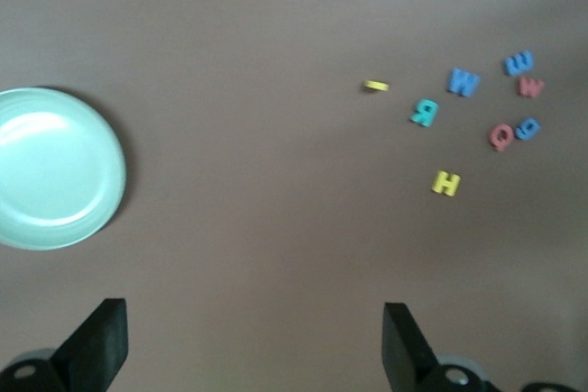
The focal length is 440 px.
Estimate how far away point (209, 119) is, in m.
0.560
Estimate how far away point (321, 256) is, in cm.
62.7
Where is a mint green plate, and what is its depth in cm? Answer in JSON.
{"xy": [34, 161], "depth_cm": 53.3}
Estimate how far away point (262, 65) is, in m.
0.556
